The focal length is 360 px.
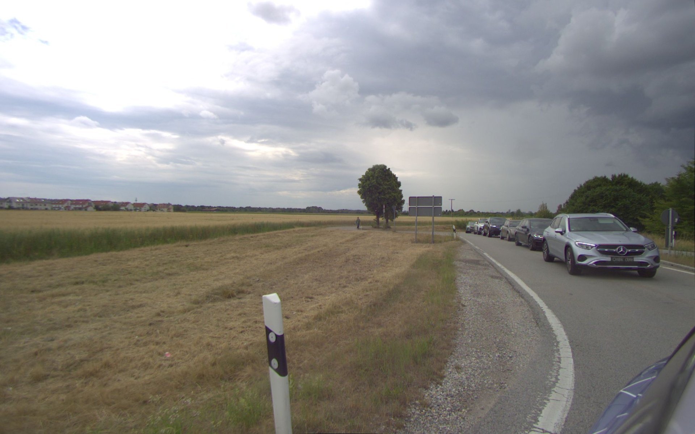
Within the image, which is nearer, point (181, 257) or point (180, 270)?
point (180, 270)

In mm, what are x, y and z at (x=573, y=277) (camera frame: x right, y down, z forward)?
(5770, 1559, 9004)

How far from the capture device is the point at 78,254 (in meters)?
13.4

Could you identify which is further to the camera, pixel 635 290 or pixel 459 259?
pixel 459 259

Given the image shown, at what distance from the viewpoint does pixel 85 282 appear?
835 centimetres

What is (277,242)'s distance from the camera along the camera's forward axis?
20.7 meters

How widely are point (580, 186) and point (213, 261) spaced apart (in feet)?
193

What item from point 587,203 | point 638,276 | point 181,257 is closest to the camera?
point 638,276

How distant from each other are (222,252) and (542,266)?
11557 mm

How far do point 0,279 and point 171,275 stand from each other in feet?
11.5

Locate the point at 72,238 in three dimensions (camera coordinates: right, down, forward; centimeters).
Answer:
(-1077, 97, 1432)

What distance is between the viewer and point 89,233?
14716 mm

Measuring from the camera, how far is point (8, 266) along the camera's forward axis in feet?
33.4

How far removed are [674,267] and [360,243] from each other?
1364 centimetres

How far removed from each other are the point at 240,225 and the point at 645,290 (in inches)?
1034

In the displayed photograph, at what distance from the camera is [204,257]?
43.3 feet

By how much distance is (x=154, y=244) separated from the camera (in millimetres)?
17614

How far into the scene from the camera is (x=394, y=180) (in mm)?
53977

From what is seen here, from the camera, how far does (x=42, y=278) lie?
8.49 meters

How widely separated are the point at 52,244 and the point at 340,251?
10.9m

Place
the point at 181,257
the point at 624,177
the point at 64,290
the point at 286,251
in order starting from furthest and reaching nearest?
the point at 624,177
the point at 286,251
the point at 181,257
the point at 64,290

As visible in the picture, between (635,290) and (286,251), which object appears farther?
(286,251)

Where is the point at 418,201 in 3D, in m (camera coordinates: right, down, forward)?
(4.90, -0.72, 23.21)
